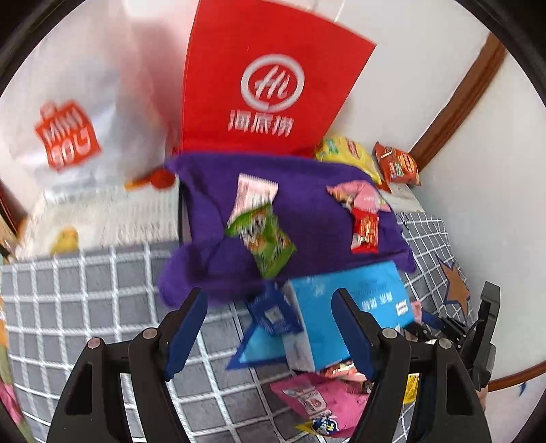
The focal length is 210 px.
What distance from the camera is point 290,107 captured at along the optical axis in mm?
256

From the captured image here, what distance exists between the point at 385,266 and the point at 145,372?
0.253 m

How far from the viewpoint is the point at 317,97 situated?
0.810ft

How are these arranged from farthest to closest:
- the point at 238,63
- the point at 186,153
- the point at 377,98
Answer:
the point at 377,98 → the point at 186,153 → the point at 238,63

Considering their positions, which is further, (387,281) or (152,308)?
(387,281)

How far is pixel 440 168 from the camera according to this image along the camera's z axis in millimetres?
490

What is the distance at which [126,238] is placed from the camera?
0.211 metres

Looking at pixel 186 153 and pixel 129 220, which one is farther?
pixel 186 153

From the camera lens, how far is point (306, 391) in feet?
0.489

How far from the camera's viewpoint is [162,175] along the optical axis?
28.3cm

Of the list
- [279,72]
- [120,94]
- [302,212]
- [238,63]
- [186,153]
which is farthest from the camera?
[302,212]

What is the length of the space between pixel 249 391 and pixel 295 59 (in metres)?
0.377

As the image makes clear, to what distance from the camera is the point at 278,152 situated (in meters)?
0.325

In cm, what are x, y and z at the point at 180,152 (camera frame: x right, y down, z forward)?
(-12.6, -11.9, 26.2)

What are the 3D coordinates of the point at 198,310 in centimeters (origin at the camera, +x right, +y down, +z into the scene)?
(-3.5, 3.7, 9.7)

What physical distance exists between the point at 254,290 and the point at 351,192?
227 millimetres

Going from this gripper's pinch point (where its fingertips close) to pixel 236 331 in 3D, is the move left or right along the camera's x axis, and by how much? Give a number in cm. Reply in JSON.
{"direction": "left", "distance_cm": 3.3}

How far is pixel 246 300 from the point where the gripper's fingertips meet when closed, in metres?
0.083

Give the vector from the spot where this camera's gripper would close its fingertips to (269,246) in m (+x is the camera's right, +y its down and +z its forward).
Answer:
(0.001, -0.025, 0.086)

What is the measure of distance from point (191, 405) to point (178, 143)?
14.21 inches

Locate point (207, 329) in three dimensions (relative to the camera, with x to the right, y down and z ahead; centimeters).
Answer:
(-6.2, 9.3, 19.0)

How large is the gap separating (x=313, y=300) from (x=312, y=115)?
260 mm

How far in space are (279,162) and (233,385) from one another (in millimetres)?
316

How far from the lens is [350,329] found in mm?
82

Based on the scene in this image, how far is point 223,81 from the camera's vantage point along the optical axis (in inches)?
7.91

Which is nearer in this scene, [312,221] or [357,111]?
[312,221]

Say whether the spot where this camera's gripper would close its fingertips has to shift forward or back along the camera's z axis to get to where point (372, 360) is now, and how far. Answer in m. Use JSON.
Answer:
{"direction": "back", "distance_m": 0.070}
